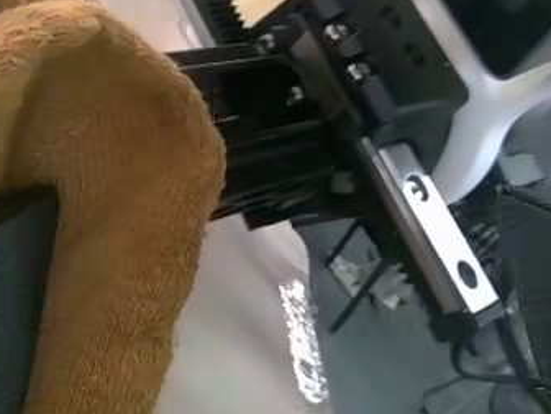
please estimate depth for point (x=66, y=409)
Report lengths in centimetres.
Around 8.2 cm.

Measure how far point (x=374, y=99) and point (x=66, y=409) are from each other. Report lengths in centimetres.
Around 7.9 cm.

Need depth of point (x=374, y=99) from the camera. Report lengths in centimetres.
Around 12.7 cm.

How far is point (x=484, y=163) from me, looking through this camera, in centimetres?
Around 14.6 cm.

